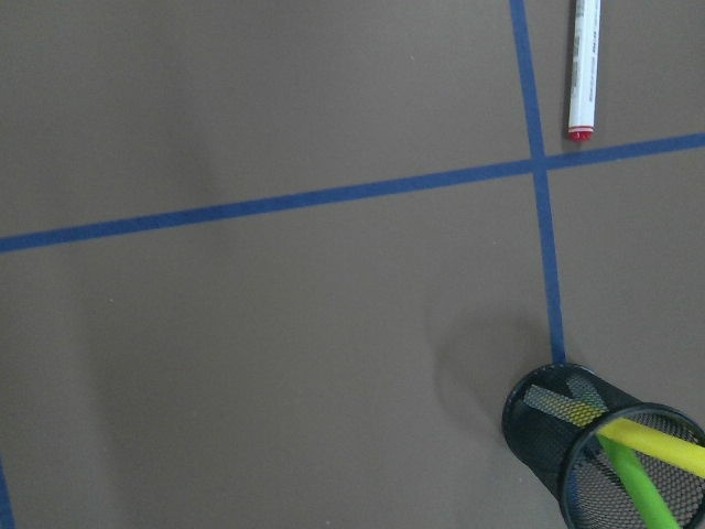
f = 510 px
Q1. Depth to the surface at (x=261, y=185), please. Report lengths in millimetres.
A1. It's about 335 millimetres away.

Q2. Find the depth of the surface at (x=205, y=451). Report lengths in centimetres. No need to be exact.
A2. The depth is 36 centimetres.

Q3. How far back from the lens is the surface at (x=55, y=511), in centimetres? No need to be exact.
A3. 36 centimetres.

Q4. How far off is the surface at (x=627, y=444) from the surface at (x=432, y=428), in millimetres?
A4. Best guess: 131 millimetres.

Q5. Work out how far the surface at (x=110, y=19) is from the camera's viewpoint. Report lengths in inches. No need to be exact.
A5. Maybe 13 inches.

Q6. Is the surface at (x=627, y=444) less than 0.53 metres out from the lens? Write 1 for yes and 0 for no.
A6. 1

